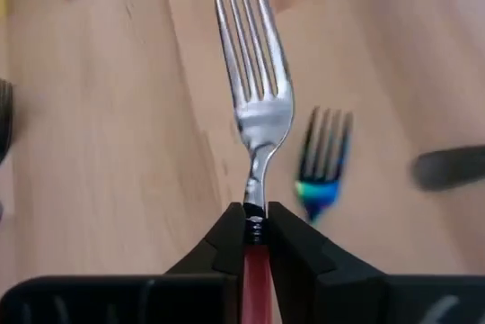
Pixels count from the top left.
Query: Report the depth value at the red-handled fork seen at <256, 108>.
Result: Approx. 115 mm
Query: Verify: TCP axis passes within 20 mm of the red-handled fork seen at <256, 108>. Reply YES or NO.
Result: NO
